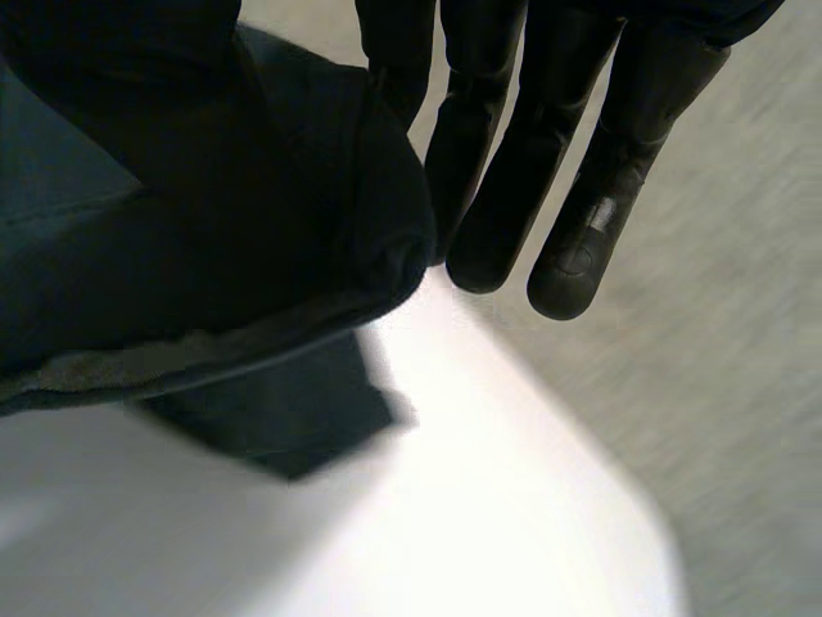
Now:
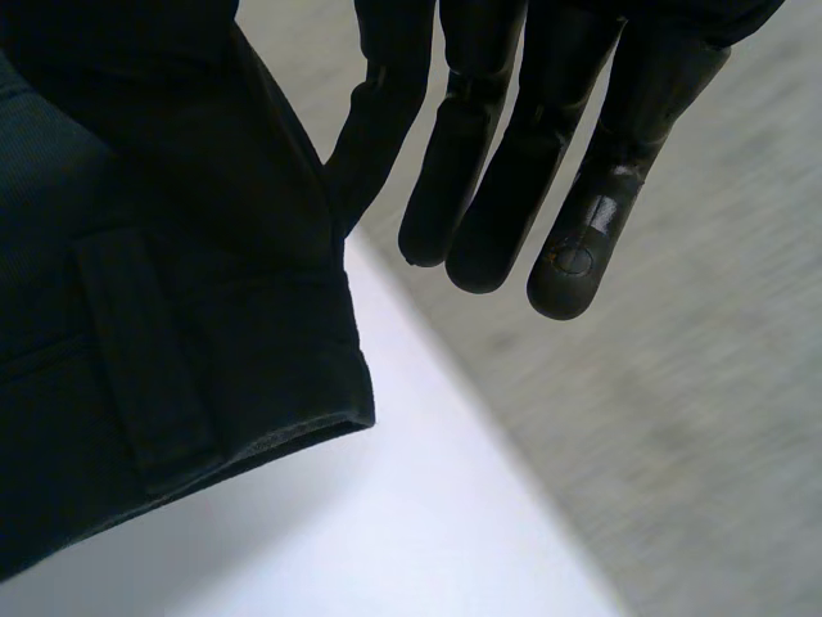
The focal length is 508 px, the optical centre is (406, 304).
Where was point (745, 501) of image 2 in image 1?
[695, 337]
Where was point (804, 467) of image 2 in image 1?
[742, 297]
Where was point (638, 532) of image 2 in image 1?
[608, 381]
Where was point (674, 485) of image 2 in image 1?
[635, 333]
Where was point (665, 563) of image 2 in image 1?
[633, 403]
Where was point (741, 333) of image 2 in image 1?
[681, 186]
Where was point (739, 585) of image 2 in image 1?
[695, 410]
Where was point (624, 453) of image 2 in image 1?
[589, 312]
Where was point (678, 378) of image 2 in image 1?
[630, 236]
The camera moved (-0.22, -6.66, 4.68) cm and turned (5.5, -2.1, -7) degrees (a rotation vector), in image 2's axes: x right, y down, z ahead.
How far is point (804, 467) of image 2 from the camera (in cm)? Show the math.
Same point in image 1: (742, 297)
Lens distortion: small
Corrected for the turn = (742, 297) rotated by (-5.5, 2.1, 7) degrees = (767, 390)
Shift in y = 390 - 467 = -77 px
Pixels from centre = 390 - 304 = 86 px
Depth = (focal length * move down - pixels from centre * move ahead) / shift = (508 * (-6.66) - 86 * 4.68) / (-77) = (-3383.28 - 402.48) / (-77) = -3785.76 / (-77) = 49.2 cm
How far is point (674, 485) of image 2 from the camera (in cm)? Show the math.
Same point in image 1: (635, 333)
Lens distortion: small
Corrected for the turn = (635, 333) rotated by (-5.5, 2.1, 7) degrees = (652, 413)
Shift in y = 413 - 485 = -72 px
Pixels from centre = 413 - 304 = 109 px
Depth = (focal length * move down - pixels from centre * move ahead) / shift = (508 * (-6.66) - 109 * 4.68) / (-72) = (-3383.28 - 510.12) / (-72) = -3893.4 / (-72) = 54.1 cm
